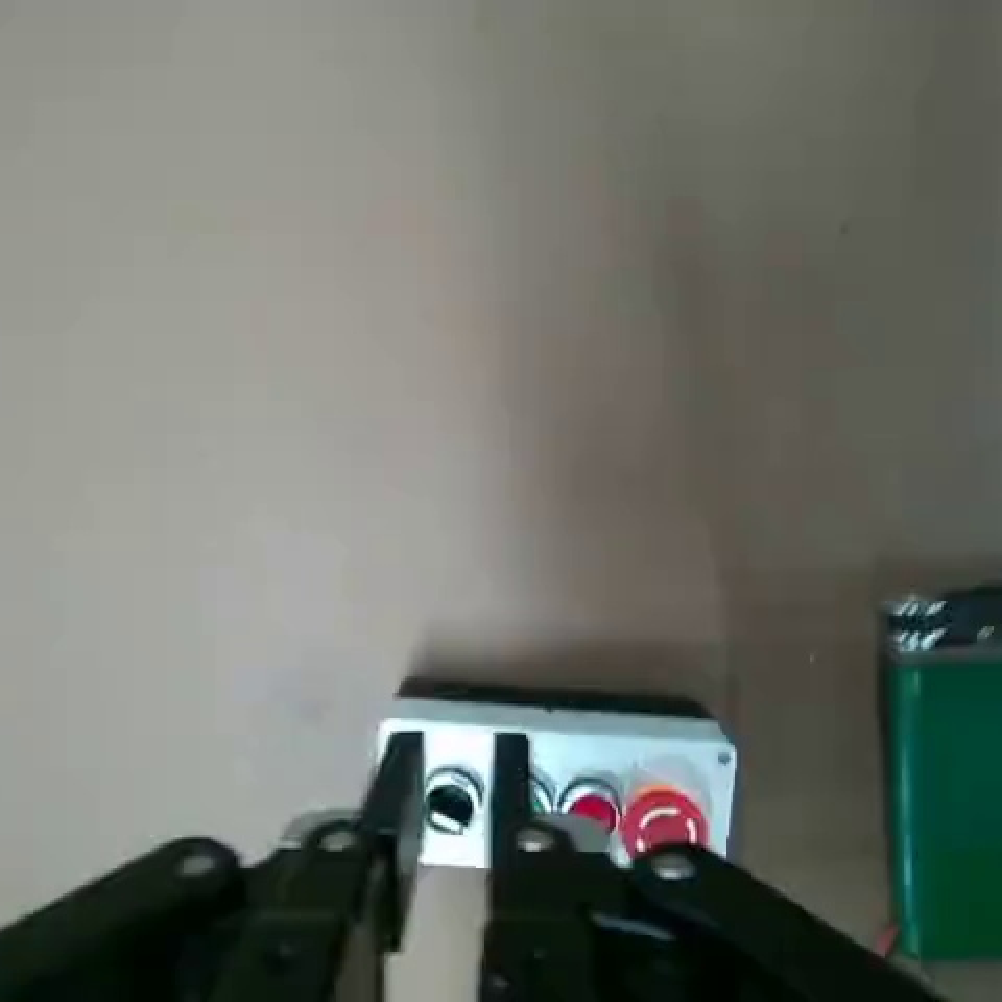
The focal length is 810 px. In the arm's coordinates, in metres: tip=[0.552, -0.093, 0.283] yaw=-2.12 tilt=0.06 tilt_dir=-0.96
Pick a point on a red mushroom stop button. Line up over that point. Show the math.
Red mushroom stop button: pixel (664, 815)
Going straight down, the gripper lands at: (486, 567)
Gap right in the picture ~ 0.082 m
Gap up in the picture ~ -0.103 m
Picture right, in the arm's axes = (cos(yaw), sin(yaw)) = (cos(-2.12), sin(-2.12)) = (-0.522, -0.853)
Picture up, in the arm's axes = (-sin(yaw), cos(yaw)) = (0.853, -0.522)
Move = gap right * picture right + gap up * picture up = 0.082 * (-0.522, -0.853) + (-0.103) * (0.853, -0.522) = (-0.131, -0.016) m
Goal = tip + move = (0.552, -0.093) + (-0.131, -0.016) = (0.421, -0.109) m
Distance to move = sqrt((-0.131)**2 + (-0.016)**2) = 0.132 m
Already lined up (within 0.02 m)? 0.132 >= 0.02, so no
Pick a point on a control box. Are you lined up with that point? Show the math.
Control box: pixel (641, 767)
Going straight down, the gripper lands at: (486, 567)
Gap right in the picture ~ 0.074 m
Gap up in the picture ~ -0.087 m
Picture right, in the arm's axes = (cos(yaw), sin(yaw)) = (cos(-2.12), sin(-2.12)) = (-0.522, -0.853)
Picture up, in the arm's axes = (-sin(yaw), cos(yaw)) = (0.853, -0.522)
Move = gap right * picture right + gap up * picture up = 0.074 * (-0.522, -0.853) + (-0.087) * (0.853, -0.522) = (-0.113, -0.018) m
Goal = tip + move = (0.552, -0.093) + (-0.113, -0.018) = (0.439, -0.111) m
Distance to move = sqrt((-0.113)**2 + (-0.018)**2) = 0.114 m
Lined up (within 0.02 m)? 0.114 >= 0.02, so no
